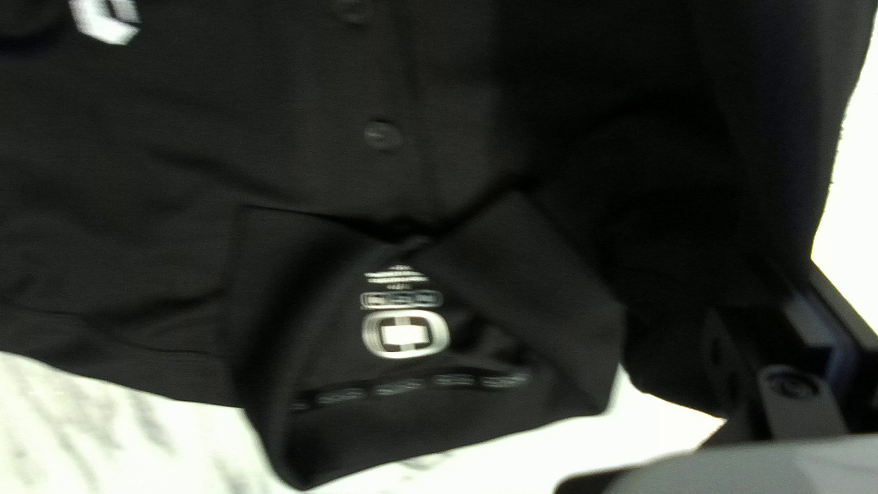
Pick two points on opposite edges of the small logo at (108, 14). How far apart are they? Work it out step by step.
Actual size ≈ 2.3 cm
Edges: (70, 2), (130, 22)
Apparent size = √((130 - 70)² + (22 - 2)²) = 63 px
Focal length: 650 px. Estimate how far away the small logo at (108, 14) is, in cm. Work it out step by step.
Depth = focal length × actual size / apparent size = 650 × 2.3 / 63 = 23.7 cm
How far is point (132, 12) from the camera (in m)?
0.251
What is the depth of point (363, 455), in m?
0.316
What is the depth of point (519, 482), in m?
0.362
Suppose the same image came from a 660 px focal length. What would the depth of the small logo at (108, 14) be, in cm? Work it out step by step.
Depth = focal length × actual size / apparent size = 660 × 2.3 / 63 = 24.1 cm
